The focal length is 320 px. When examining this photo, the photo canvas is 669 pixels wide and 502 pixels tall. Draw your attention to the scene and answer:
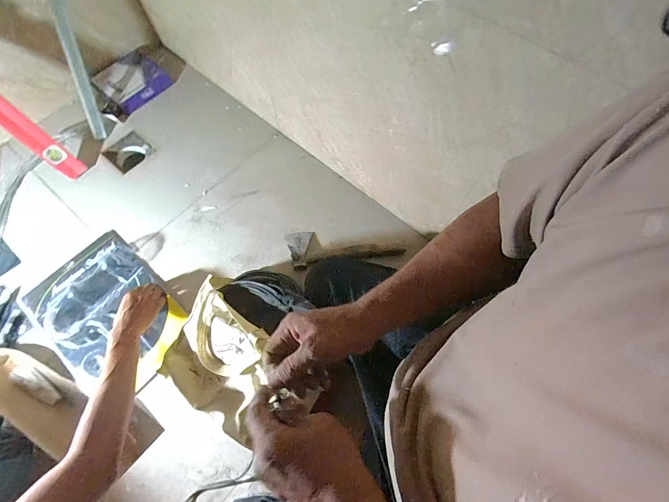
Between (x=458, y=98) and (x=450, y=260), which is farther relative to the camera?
(x=458, y=98)

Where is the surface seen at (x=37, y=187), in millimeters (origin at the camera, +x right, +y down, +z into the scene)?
(-856, -182, 932)

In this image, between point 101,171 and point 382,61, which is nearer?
point 382,61

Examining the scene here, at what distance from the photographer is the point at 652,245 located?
6.73 inches

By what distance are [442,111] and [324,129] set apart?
0.366 metres

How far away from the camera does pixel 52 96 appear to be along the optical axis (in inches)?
38.62

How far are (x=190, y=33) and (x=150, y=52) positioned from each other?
0.265 m

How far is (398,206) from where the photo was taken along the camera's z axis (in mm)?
878

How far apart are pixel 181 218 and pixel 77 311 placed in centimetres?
32.5

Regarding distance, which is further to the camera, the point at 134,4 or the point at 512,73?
the point at 134,4

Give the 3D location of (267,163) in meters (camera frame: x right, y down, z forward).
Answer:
(-0.200, -0.262, 0.965)

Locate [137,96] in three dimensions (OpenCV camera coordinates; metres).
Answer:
(-0.622, -0.486, 1.021)

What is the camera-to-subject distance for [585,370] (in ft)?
0.603

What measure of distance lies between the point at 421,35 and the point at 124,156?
0.955 meters

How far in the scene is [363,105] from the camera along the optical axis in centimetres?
67.4

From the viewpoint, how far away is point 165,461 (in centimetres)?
67.6

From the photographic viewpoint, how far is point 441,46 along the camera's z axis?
48.0cm

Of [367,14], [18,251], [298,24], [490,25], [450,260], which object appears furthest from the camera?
[18,251]

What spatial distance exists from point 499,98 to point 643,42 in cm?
15.7

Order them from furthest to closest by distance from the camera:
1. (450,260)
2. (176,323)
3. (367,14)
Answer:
(176,323)
(367,14)
(450,260)

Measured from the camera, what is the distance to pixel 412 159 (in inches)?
27.60

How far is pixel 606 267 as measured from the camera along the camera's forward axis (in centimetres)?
18.8

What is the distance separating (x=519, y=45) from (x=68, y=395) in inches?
46.02
